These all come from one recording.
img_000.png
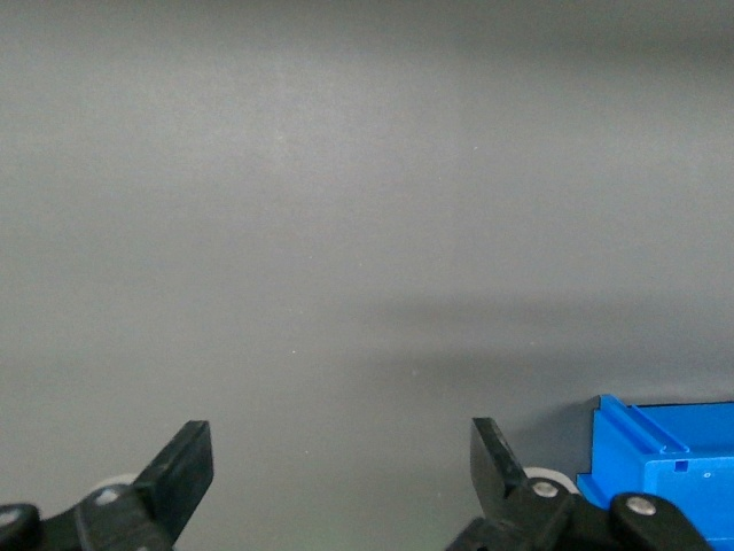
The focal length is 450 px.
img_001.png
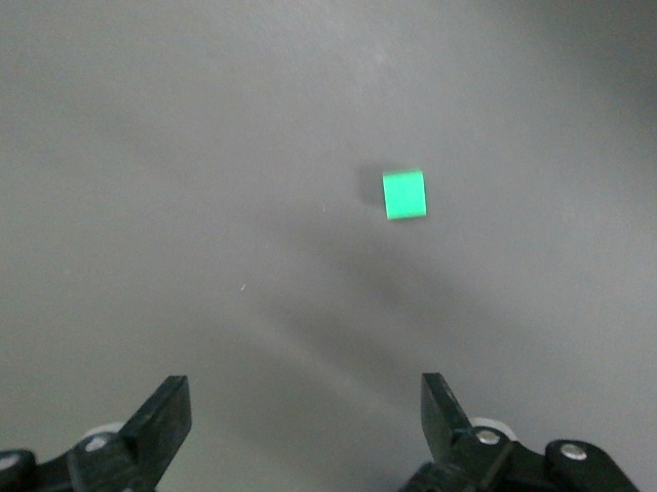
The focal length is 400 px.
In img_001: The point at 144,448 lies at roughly 12 centimetres from the camera.
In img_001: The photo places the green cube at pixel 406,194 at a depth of 37 centimetres.
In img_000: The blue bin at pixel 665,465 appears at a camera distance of 46 centimetres.
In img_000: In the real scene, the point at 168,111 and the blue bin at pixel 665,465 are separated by 67 centimetres, point to point.
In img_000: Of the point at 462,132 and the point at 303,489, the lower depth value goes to the point at 462,132.
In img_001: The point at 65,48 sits 37 centimetres from the camera.
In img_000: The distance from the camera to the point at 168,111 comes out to 52 centimetres.
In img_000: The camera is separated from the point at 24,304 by 56 centimetres.
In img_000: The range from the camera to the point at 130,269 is 55 centimetres.
